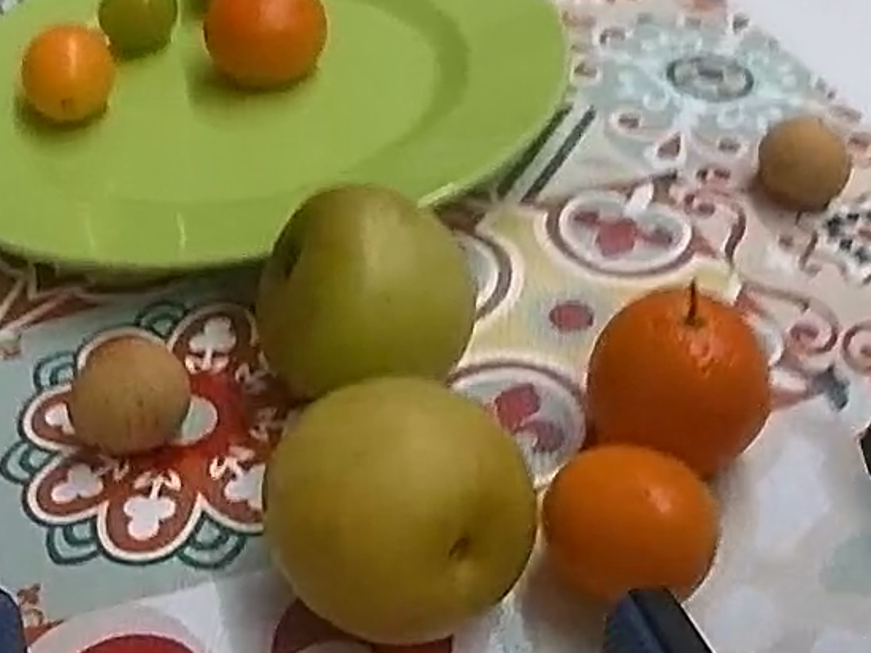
The side of the image the orange @ x=627, y=517 must move toward to reach the green plate @ x=443, y=67 is the left.
Pushing the green plate @ x=443, y=67 to the orange @ x=627, y=517 moves it, in depth from the camera, closer
Measured against the small brown fruit @ x=134, y=389, the orange @ x=627, y=517 falls to the right in the image.
toward the small brown fruit @ x=134, y=389, the camera-relative depth direction for the green plate @ x=443, y=67: closer
the on-screen vertical direction for getting the small brown fruit @ x=134, y=389 to the orange @ x=627, y=517 is down
Considering only the image's vertical axis, the way the green plate @ x=443, y=67 lies from the orange @ x=627, y=517 is up.
